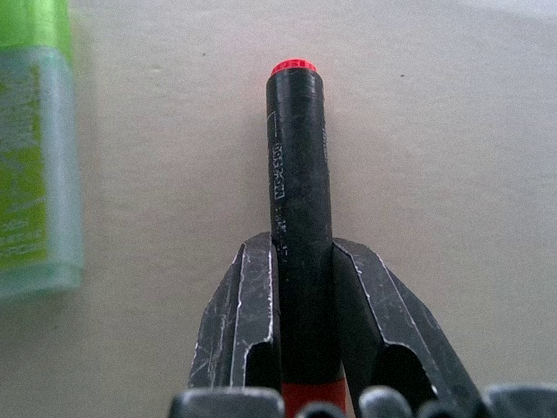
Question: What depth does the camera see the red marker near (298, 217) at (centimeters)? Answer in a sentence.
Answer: The camera is separated from the red marker near (298, 217) by 9.1 centimeters.

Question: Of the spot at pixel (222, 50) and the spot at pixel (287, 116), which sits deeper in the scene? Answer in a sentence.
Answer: Between the spot at pixel (222, 50) and the spot at pixel (287, 116), the object deeper in the scene is the spot at pixel (222, 50).

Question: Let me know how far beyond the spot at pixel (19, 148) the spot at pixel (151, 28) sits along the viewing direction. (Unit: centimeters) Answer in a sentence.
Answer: The spot at pixel (151, 28) is farther from the camera than the spot at pixel (19, 148) by 3.0 centimeters.

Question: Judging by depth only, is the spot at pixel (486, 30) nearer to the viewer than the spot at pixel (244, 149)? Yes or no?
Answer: no

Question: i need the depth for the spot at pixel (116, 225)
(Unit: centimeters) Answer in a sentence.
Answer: The camera is separated from the spot at pixel (116, 225) by 10.3 centimeters.

